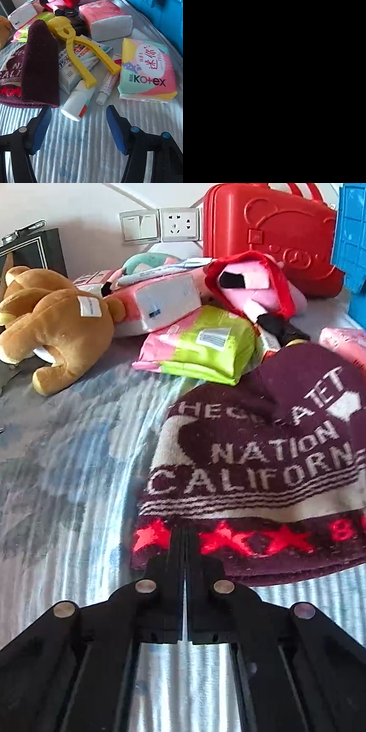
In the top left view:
Sanity check: how long is the white bottle at column 77, row 104 really?
=> ~4.3cm
I'm about to grab the white bottle at column 77, row 104. How wide is it?
=> ~2.5cm
Taking depth into account, what's the distance between the white bottle at column 77, row 104 and the ribbed pale sheet at column 81, row 145?
=> ~5.2cm
